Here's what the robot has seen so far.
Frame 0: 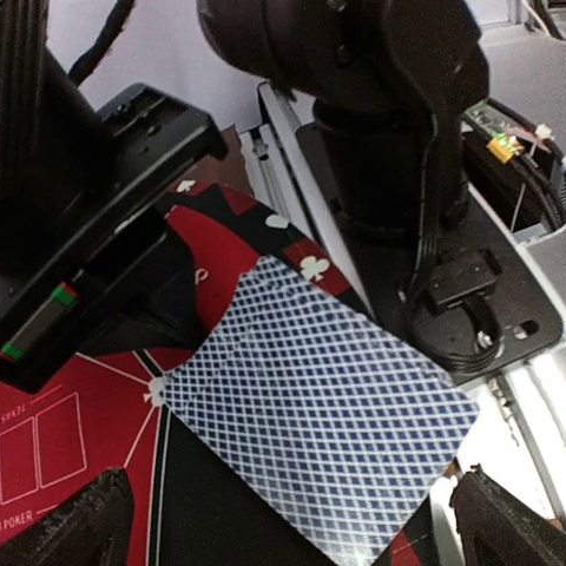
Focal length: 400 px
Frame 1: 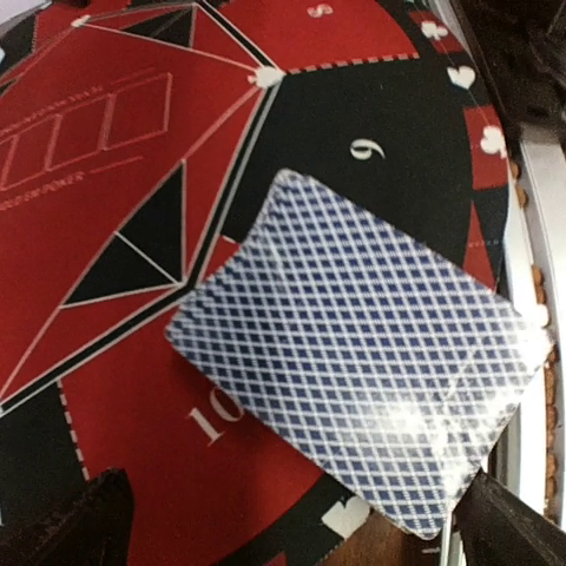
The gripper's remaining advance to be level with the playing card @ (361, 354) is 2.2 cm.
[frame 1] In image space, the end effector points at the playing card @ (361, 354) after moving up.
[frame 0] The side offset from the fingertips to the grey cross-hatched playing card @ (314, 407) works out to 0.8 cm to the right.
